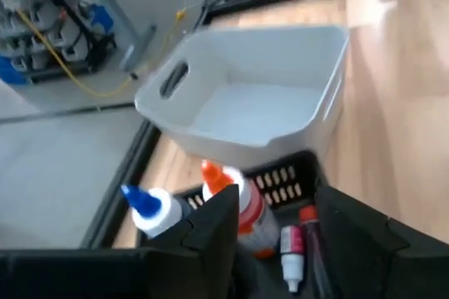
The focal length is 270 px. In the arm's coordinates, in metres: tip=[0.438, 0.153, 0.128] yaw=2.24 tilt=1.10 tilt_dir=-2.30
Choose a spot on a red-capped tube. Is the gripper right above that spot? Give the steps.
Red-capped tube: at (294, 244)
Spot straight below the gripper: (321, 281)
Gap right in the image ≈ -0.015 m
Gap up in the image ≈ 0.025 m
Image right, in the arm's axes = (cos(yaw), sin(yaw)) = (cos(2.24), sin(2.24)) = (-0.620, 0.784)
Image up, in the arm's axes = (-sin(yaw), cos(yaw)) = (-0.784, -0.620)
Move = gap right * image right + gap up * image up = -0.015 * (-0.620, 0.784) + 0.025 * (-0.784, -0.620) = (-0.010, -0.027) m
New position = tip + move = (0.438, 0.153) + (-0.010, -0.027) = (0.428, 0.126) m
Distance to move = sqrt((-0.010)^2 + (-0.027)^2) = 0.029 m
Lined up (within 0.02 m)? 0.029 >= 0.02, so no
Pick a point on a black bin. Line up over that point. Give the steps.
Black bin: at (277, 179)
Spot straight below the gripper: (321, 281)
Gap right in the image ≈ -0.021 m
Gap up in the image ≈ 0.074 m
Image right, in the arm's axes = (cos(yaw), sin(yaw)) = (cos(2.24), sin(2.24)) = (-0.620, 0.784)
Image up, in the arm's axes = (-sin(yaw), cos(yaw)) = (-0.784, -0.620)
Move = gap right * image right + gap up * image up = -0.021 * (-0.620, 0.784) + 0.074 * (-0.784, -0.620) = (-0.045, -0.062) m
New position = tip + move = (0.438, 0.153) + (-0.045, -0.062) = (0.393, 0.091) m
Distance to move = sqrt((-0.045)^2 + (-0.062)^2) = 0.077 m
Lined up before moving (within 0.02 m)? 0.077 >= 0.02, so no
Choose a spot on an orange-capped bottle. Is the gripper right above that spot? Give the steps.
Orange-capped bottle: at (255, 218)
Spot straight below the gripper: (321, 281)
Gap right in the image ≈ -0.030 m
Gap up in the image ≈ 0.025 m
Image right, in the arm's axes = (cos(yaw), sin(yaw)) = (cos(2.24), sin(2.24)) = (-0.620, 0.784)
Image up, in the arm's axes = (-sin(yaw), cos(yaw)) = (-0.784, -0.620)
Move = gap right * image right + gap up * image up = -0.030 * (-0.620, 0.784) + 0.025 * (-0.784, -0.620) = (-0.001, -0.039) m
New position = tip + move = (0.438, 0.153) + (-0.001, -0.039) = (0.437, 0.114) m
Distance to move = sqrt((-0.001)^2 + (-0.039)^2) = 0.039 m
Lined up (within 0.02 m)? 0.039 >= 0.02, so no
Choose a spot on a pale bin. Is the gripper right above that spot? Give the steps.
Pale bin: at (253, 124)
Spot straight below the gripper: (321, 281)
Gap right in the image ≈ -0.051 m
Gap up in the image ≈ 0.178 m
Image right, in the arm's axes = (cos(yaw), sin(yaw)) = (cos(2.24), sin(2.24)) = (-0.620, 0.784)
Image up, in the arm's axes = (-sin(yaw), cos(yaw)) = (-0.784, -0.620)
Move = gap right * image right + gap up * image up = -0.051 * (-0.620, 0.784) + 0.178 * (-0.784, -0.620) = (-0.108, -0.150) m
New position = tip + move = (0.438, 0.153) + (-0.108, -0.150) = (0.330, 0.003) m
Distance to move = sqrt((-0.108)^2 + (-0.150)^2) = 0.185 m
Lined up (within 0.02 m)? 0.185 >= 0.02, so no
